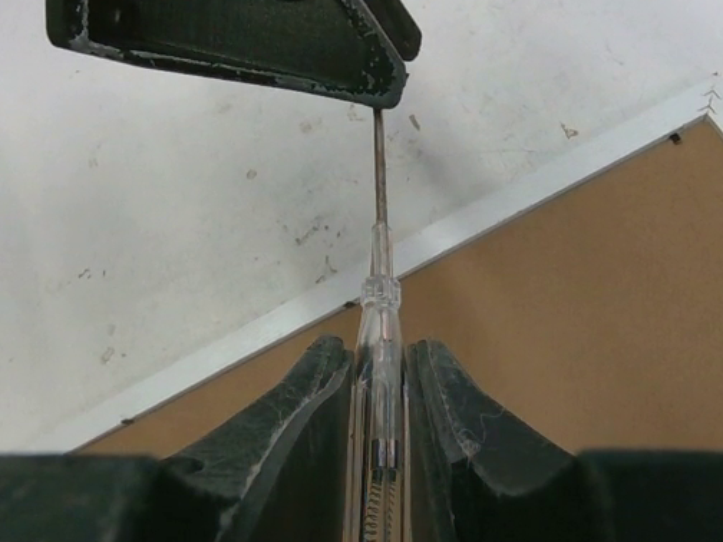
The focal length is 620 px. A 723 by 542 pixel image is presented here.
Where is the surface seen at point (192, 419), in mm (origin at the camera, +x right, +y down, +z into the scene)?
(-91, 81, 343)

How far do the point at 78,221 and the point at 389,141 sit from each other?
0.221m

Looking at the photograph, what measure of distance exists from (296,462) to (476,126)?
32.0 cm

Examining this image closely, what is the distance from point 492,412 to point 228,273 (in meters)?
0.309

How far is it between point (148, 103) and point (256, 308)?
183mm

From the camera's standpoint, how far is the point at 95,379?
390mm

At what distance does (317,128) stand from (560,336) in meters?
0.202

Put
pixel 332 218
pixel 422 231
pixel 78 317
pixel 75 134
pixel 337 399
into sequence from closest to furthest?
pixel 337 399 → pixel 422 231 → pixel 332 218 → pixel 78 317 → pixel 75 134

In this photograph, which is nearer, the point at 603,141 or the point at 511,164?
the point at 603,141

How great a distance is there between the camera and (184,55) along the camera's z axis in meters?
0.159

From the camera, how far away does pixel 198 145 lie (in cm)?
42.3

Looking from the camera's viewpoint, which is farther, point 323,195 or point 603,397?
point 323,195

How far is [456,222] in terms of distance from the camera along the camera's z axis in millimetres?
327

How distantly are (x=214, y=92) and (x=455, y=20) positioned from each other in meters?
0.170

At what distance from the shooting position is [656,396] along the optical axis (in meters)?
0.278

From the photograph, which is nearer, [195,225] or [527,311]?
[527,311]

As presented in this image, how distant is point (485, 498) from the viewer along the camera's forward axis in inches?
1.55

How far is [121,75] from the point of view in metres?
0.464

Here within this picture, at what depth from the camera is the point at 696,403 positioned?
27.2 centimetres

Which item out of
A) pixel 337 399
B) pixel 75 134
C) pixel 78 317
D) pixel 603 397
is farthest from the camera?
pixel 75 134

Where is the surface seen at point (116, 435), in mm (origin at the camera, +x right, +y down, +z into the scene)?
(-136, 92, 353)

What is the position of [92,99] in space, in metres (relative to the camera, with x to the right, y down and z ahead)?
(-0.197, -0.126, 0.465)

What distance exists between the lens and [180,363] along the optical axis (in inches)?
13.98
